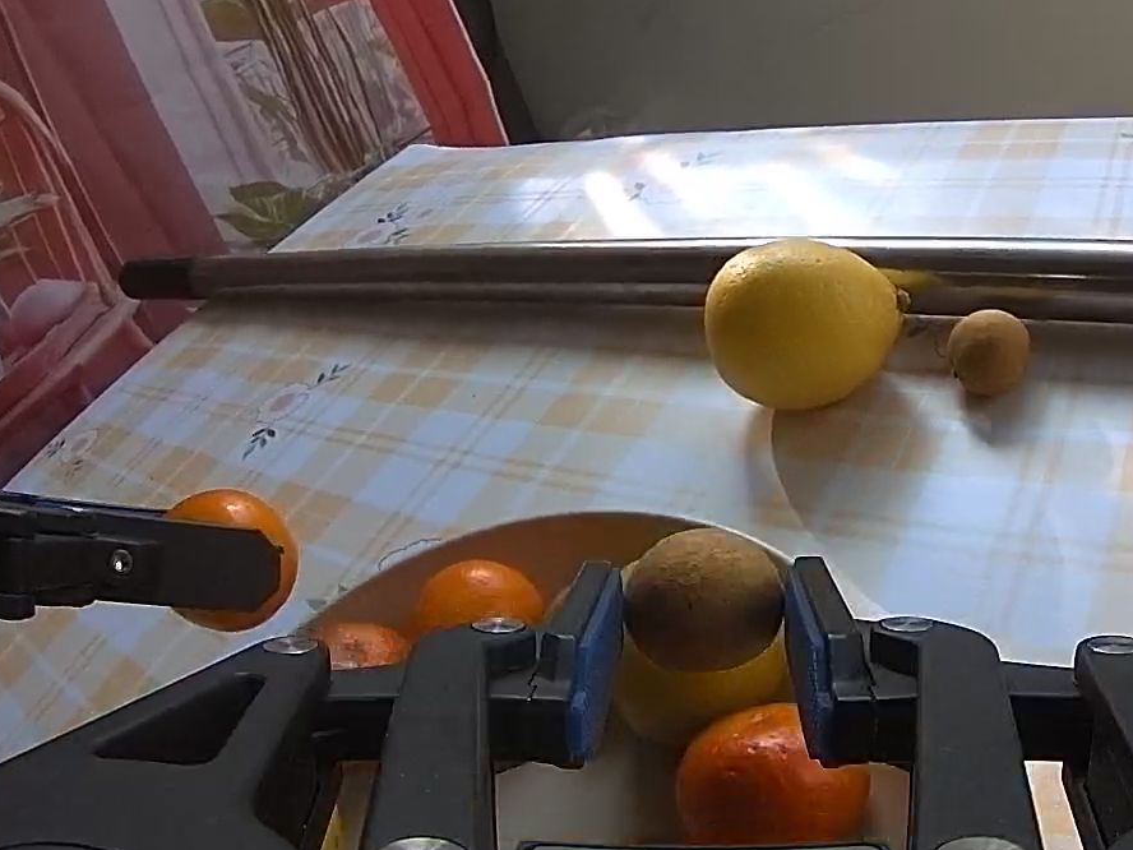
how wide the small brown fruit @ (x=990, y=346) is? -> ~2.6 centimetres
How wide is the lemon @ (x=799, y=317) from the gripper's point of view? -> ~6.2 centimetres
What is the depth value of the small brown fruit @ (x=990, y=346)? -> ~28.7 centimetres
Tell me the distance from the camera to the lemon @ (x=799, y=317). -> ~29.0 centimetres
